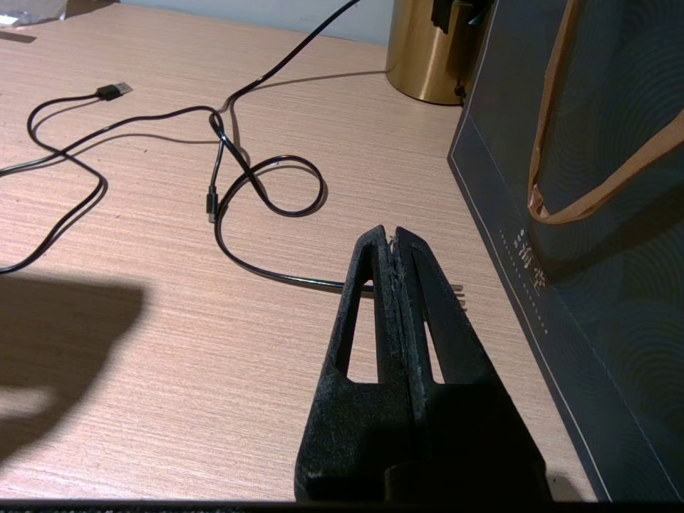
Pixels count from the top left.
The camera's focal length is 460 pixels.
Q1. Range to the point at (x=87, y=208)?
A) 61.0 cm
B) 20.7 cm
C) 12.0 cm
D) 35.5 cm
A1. D) 35.5 cm

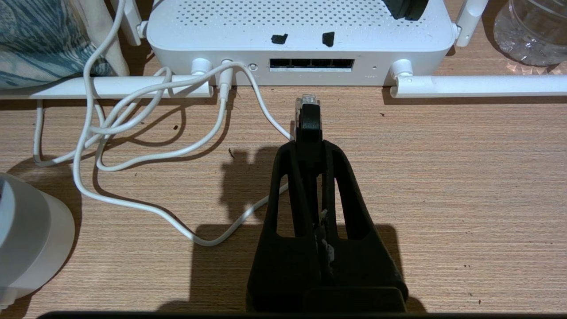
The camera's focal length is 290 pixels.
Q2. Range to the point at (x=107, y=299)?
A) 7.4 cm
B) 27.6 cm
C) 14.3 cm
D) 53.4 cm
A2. C) 14.3 cm

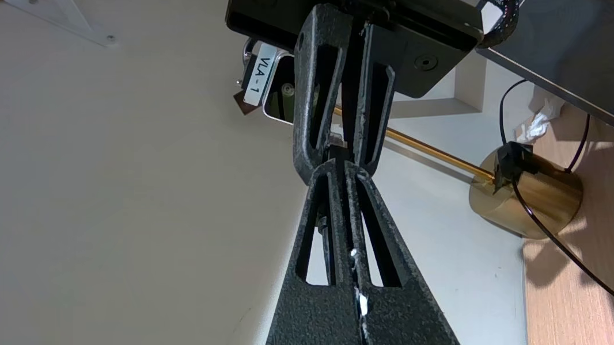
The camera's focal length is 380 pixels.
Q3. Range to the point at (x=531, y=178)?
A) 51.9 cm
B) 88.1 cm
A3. A) 51.9 cm

